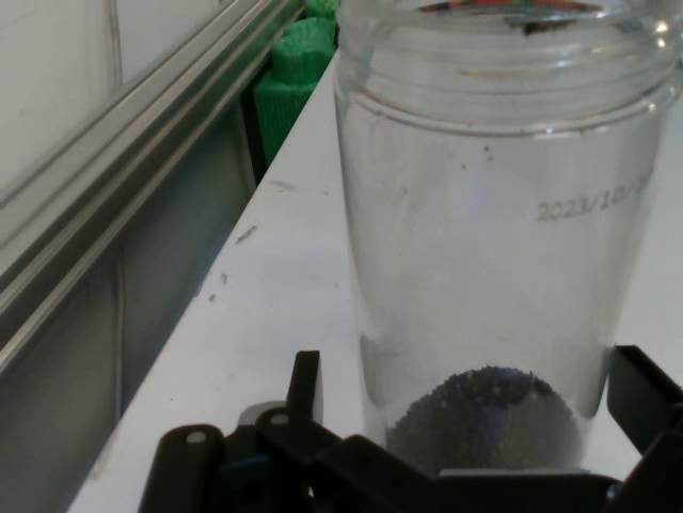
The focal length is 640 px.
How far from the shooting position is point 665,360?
0.272m

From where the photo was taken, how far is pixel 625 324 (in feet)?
0.955

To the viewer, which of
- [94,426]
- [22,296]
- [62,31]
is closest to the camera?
[22,296]

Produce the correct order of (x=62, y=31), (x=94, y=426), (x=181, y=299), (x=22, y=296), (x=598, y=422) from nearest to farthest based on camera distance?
1. (x=598, y=422)
2. (x=22, y=296)
3. (x=62, y=31)
4. (x=94, y=426)
5. (x=181, y=299)

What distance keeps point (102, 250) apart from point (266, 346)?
0.757ft

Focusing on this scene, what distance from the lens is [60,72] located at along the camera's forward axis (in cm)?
54.0

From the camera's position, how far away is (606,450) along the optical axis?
0.241 m

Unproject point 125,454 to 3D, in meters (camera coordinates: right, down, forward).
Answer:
(-0.086, 0.079, 0.259)

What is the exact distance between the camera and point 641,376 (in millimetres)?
157

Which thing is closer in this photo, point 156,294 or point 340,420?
point 340,420

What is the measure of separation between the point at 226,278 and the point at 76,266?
16.9 cm

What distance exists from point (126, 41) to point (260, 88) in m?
0.190

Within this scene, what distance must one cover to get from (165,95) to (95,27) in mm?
90

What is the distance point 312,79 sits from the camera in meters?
0.764

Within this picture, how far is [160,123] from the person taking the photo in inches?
21.57

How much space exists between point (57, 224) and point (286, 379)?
0.236 m

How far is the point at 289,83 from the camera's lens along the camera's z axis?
76.9 centimetres

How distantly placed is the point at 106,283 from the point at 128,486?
399 millimetres

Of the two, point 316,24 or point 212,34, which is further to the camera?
point 316,24

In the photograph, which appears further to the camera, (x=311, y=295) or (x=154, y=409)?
(x=311, y=295)

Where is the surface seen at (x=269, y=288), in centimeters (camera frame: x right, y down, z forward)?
(-3.7, 1.6, 33.5)

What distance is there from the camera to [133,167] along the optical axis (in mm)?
508

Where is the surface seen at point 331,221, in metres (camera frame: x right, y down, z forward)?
(-0.006, -0.021, 0.378)
